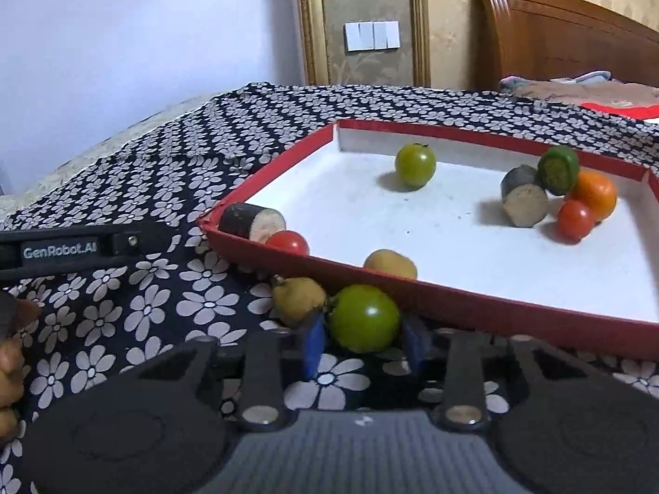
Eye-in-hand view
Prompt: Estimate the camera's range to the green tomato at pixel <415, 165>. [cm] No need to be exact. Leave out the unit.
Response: 27

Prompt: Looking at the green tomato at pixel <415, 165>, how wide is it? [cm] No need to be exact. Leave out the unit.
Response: 3

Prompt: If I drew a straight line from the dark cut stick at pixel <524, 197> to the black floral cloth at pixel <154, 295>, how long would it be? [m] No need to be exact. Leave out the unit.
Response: 0.25

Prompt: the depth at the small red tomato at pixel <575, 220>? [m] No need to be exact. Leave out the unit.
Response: 0.20

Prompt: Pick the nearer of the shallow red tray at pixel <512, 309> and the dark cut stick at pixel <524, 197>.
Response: shallow red tray

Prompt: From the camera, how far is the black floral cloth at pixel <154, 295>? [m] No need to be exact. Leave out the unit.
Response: 0.19

